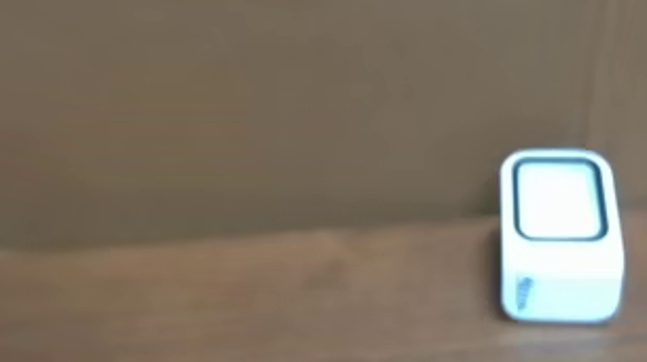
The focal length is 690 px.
How far is the white barcode scanner near x=563, y=257 from where the picture was taken? Report lengths in centimeters. Round it. Return JSON.
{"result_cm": 52}
How far should the jaws open to grab the white barcode scanner near x=563, y=257? Report lengths in centimeters. Round it. Return JSON.
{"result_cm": 9}
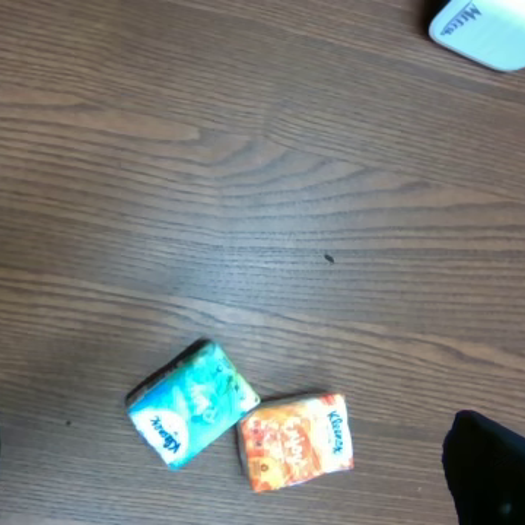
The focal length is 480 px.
How far is the teal tissue pack near x=196, y=400 from where the picture was taken? Report lengths in centimeters. Round it. Return JSON.
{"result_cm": 31}
How far should the jaws open to grab the teal tissue pack near x=196, y=400? Report lengths in centimeters. Round it. Return JSON.
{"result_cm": 7}
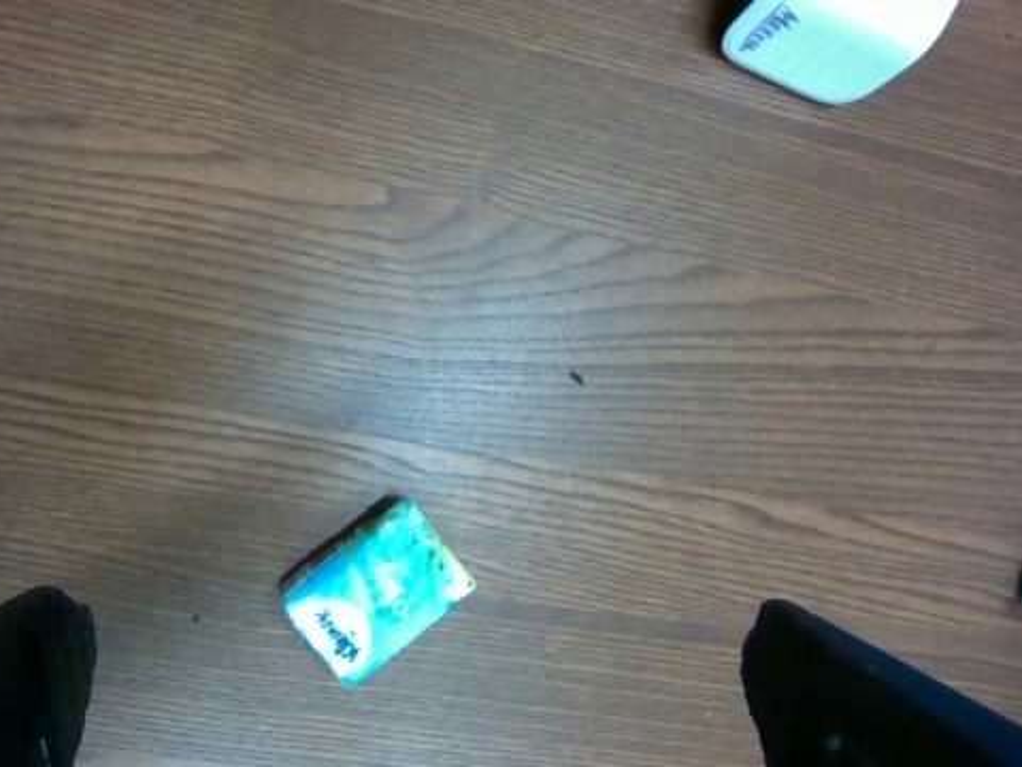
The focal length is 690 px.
How far is the teal tissue pack near x=373, y=593 from where the picture was taken? Report lengths in centimeters. Round it. Return JSON.
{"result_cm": 31}
